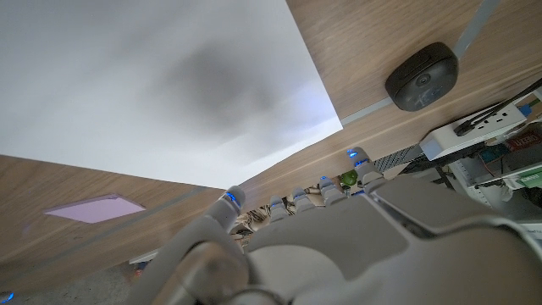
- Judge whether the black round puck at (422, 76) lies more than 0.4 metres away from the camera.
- no
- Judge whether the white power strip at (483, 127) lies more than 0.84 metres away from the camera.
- no
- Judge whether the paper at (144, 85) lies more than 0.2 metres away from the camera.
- no
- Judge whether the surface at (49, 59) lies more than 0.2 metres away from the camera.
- no
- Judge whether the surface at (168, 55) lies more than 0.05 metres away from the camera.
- yes
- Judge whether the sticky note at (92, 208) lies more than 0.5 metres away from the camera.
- no
